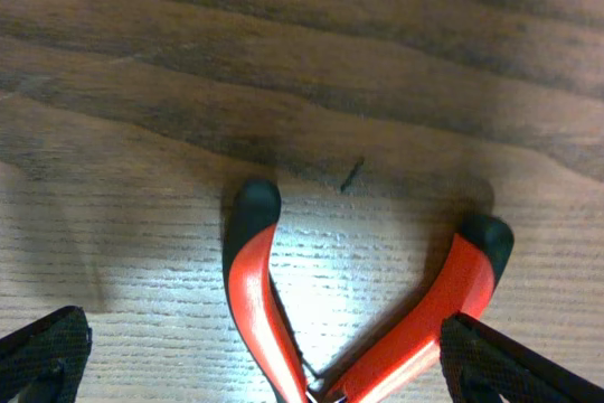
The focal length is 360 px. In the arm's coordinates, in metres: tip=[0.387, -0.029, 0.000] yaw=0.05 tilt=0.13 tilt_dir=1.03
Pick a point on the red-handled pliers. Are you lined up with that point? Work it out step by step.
Red-handled pliers: pixel (403, 354)
Spot straight below the gripper: (264, 330)
Error right in the picture: about 0.039 m
Error up in the picture: about -0.012 m
Picture right, in the arm's axes = (cos(yaw), sin(yaw)) = (cos(0.05), sin(0.05)) = (0.999, 0.050)
Picture up, in the arm's axes = (-sin(yaw), cos(yaw)) = (-0.050, 0.999)
Move = error right * picture right + error up * picture up = 0.039 * (0.999, 0.050) + (-0.012) * (-0.050, 0.999) = (0.040, -0.010) m
Target = tip + move = (0.387, -0.029) + (0.040, -0.010) = (0.427, -0.039) m
Length of the move = sqrt(0.040^2 + (-0.010)^2) = 0.041 m
Lined up (within 0.02 m)? 0.041 >= 0.02, so no
